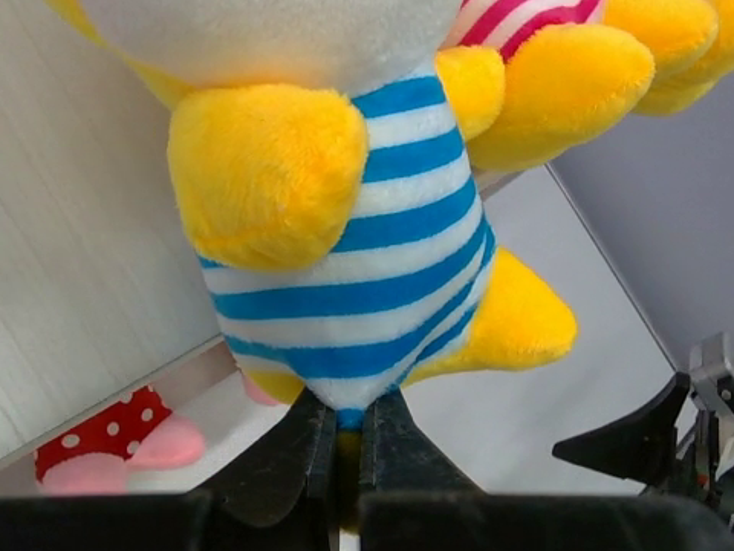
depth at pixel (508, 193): 75.1 centimetres.
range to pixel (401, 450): 9.0 centimetres.
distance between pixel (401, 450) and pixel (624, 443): 42.1 centimetres.
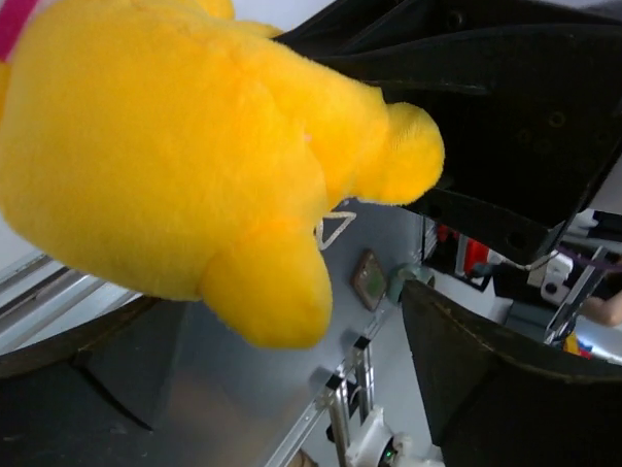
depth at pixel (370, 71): 11.4 centimetres.
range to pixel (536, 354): 7.7 centimetres.
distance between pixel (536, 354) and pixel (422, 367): 5.2 centimetres.
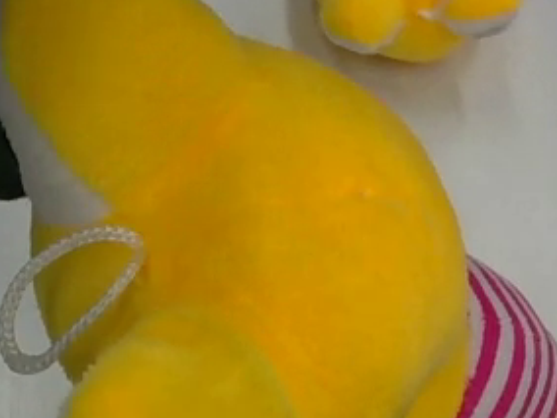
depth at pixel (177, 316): 9.7 centimetres.
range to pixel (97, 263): 11.3 centimetres.
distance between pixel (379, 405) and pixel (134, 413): 3.5 centimetres.
